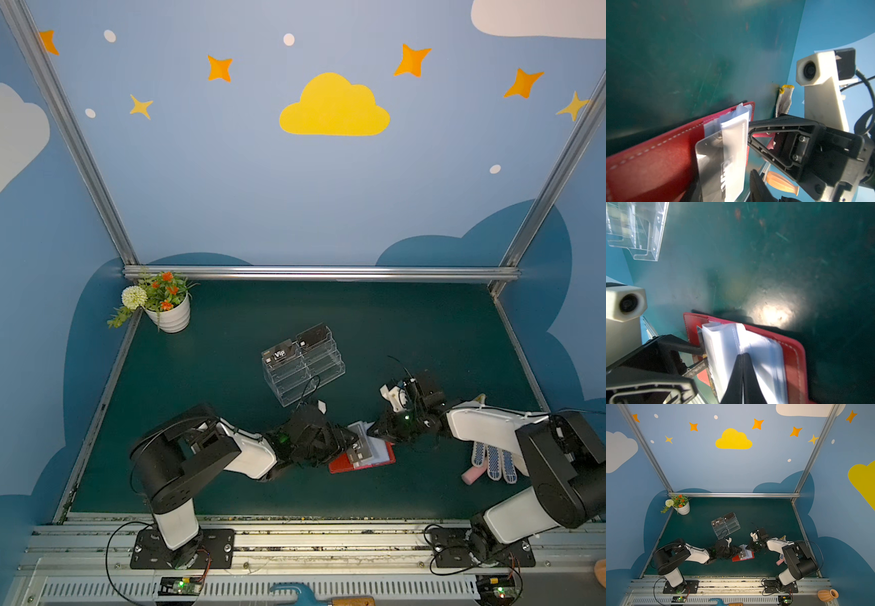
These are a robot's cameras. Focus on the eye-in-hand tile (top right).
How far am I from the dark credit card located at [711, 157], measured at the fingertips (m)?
0.018 m

